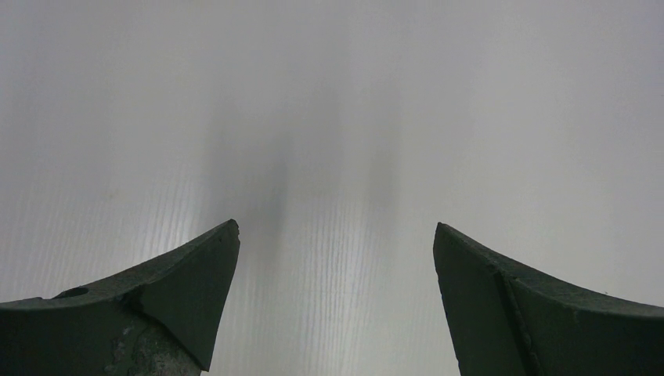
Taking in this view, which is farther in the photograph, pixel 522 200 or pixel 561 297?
pixel 522 200

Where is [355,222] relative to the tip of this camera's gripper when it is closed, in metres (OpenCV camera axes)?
(0.016, 0.008, 0.133)

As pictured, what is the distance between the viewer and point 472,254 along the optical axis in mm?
108

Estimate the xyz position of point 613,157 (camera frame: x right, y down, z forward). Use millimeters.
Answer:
(315, -38, 382)

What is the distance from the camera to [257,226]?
10.19 inches

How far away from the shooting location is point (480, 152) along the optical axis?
0.327 m

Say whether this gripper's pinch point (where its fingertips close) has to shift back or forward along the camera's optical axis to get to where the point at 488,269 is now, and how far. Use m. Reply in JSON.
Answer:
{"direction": "back", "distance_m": 0.053}

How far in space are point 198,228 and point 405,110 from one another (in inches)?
7.88

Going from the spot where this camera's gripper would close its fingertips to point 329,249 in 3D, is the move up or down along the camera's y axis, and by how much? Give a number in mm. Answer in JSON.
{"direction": "down", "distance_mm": 30}

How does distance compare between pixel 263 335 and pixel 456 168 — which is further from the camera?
pixel 456 168

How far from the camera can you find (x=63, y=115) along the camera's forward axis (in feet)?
0.743

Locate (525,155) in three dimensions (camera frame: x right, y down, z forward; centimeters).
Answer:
(19.2, -3.7, 34.3)

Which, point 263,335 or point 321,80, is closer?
point 263,335

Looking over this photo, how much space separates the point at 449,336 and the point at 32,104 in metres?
0.364

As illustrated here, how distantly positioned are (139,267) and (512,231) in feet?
1.076

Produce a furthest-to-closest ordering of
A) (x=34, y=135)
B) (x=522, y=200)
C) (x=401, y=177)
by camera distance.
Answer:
(x=522, y=200), (x=401, y=177), (x=34, y=135)

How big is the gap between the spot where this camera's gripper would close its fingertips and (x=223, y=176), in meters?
0.138

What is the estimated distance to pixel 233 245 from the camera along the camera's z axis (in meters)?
0.142

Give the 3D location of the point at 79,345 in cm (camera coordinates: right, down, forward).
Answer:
(-4.4, 2.6, 5.7)

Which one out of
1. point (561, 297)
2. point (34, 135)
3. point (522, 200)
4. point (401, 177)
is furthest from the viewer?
point (522, 200)

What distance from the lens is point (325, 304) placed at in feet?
0.884

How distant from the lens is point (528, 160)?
1.128 feet

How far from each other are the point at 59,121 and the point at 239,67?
12.8 centimetres

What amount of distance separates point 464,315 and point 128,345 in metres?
0.097

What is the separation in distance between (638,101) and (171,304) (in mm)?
533

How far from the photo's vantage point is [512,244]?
1.079 ft

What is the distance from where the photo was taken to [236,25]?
26.6 centimetres
